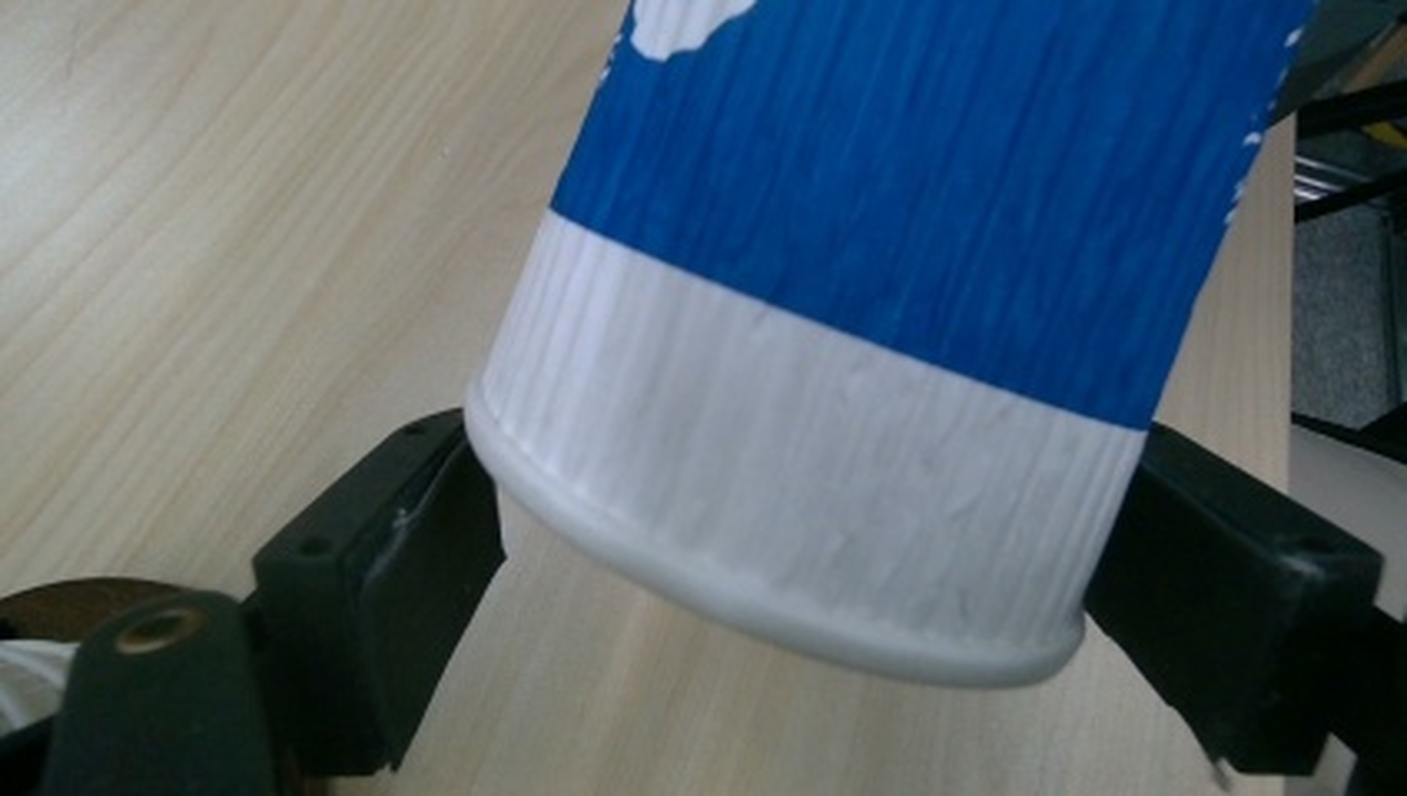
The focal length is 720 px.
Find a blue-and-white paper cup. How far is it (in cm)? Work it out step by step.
Location: (817, 386)
Edge pixels: (575, 150), (1171, 368)
Span in the image = √((1171 - 575)² + (368 - 150)²) = 635 px
True span ≈ 5.9 cm
Depth = focal length · true span / span in the image = 720 · 5.9 / 635 = 6.7 cm
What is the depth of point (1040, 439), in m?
0.066
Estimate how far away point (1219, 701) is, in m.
0.067
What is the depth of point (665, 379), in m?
0.064
